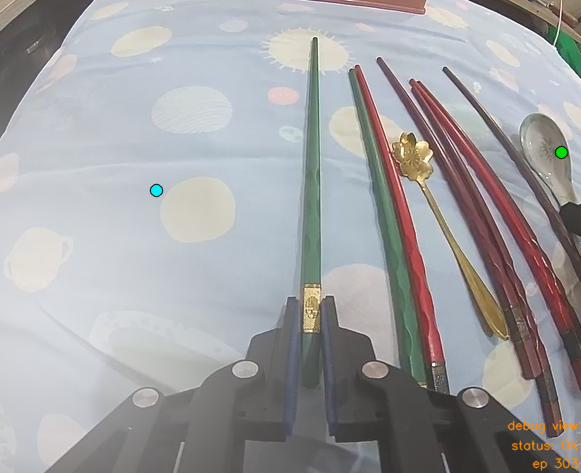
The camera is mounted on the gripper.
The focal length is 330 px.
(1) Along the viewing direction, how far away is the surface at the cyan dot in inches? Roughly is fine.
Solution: Roughly 6 inches.
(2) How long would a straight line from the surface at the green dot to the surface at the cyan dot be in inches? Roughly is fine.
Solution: They're about 10 inches apart.
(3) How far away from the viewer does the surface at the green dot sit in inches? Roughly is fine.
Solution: 7 inches, roughly.
